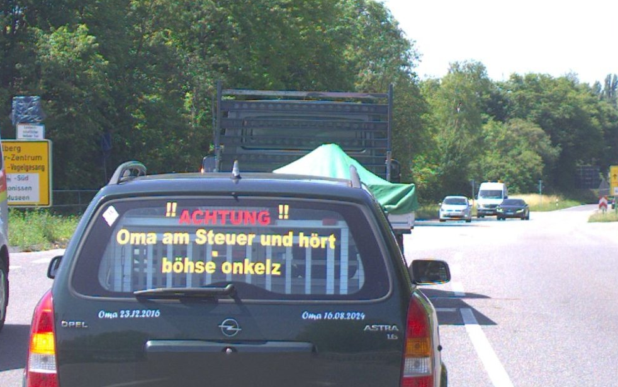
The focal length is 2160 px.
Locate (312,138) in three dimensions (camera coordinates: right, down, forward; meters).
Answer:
(0.04, -0.63, 24.93)

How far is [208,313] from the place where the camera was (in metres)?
7.89

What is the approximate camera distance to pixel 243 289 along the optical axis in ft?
27.3

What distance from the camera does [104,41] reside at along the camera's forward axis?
7442cm

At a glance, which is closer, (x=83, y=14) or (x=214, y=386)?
(x=214, y=386)

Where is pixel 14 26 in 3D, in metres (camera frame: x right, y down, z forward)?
(-9.89, -5.58, 72.63)

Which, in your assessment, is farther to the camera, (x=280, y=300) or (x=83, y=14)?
(x=83, y=14)

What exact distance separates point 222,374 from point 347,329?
48 cm

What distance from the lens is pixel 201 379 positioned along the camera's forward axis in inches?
310

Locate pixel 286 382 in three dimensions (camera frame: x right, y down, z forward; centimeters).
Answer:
(-8, 69, 793)

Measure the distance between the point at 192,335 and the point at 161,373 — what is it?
18 cm

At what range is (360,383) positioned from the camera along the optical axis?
7867 millimetres

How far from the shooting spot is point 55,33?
251 ft

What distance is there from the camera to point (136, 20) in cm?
7927

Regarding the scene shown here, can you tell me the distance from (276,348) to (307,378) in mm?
156

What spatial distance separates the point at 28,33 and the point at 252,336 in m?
70.3

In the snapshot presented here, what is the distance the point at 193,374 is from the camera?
7.91 metres

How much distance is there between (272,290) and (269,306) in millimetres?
771

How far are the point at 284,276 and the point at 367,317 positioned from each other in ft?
1.11

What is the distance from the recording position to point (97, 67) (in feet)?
246
